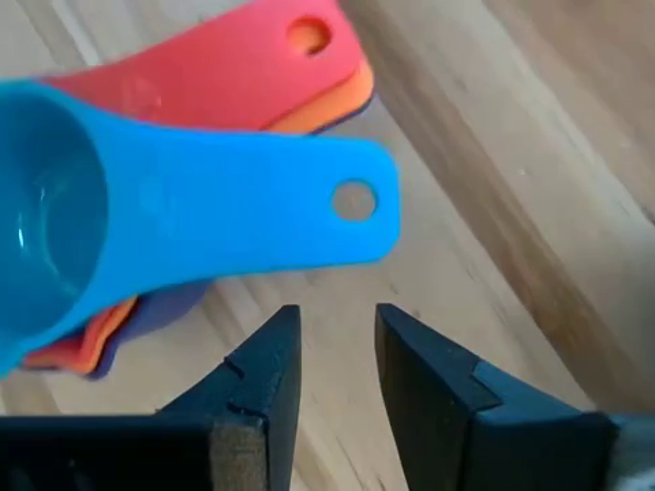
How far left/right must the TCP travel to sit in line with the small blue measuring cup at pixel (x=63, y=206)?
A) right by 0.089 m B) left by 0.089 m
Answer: B)
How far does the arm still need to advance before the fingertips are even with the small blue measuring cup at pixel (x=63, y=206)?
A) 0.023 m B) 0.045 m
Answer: B)
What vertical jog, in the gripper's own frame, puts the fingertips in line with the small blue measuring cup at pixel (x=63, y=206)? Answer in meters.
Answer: Up by 0.017 m
